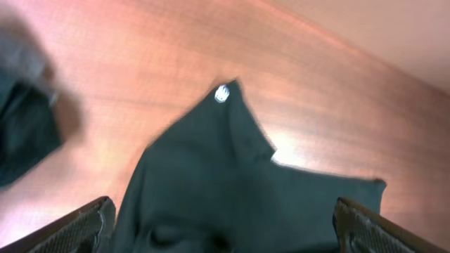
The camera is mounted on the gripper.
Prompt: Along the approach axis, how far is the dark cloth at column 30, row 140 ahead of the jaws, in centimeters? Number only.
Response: 10.5

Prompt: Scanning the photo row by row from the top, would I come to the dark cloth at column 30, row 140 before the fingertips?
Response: yes

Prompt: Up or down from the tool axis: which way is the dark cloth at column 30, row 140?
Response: down

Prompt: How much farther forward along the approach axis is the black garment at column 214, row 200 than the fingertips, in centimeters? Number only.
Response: 18.9

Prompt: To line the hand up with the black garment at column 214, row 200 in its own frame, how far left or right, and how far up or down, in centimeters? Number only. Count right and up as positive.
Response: (-1.6, -17.9)

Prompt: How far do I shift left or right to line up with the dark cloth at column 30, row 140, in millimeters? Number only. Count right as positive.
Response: -174

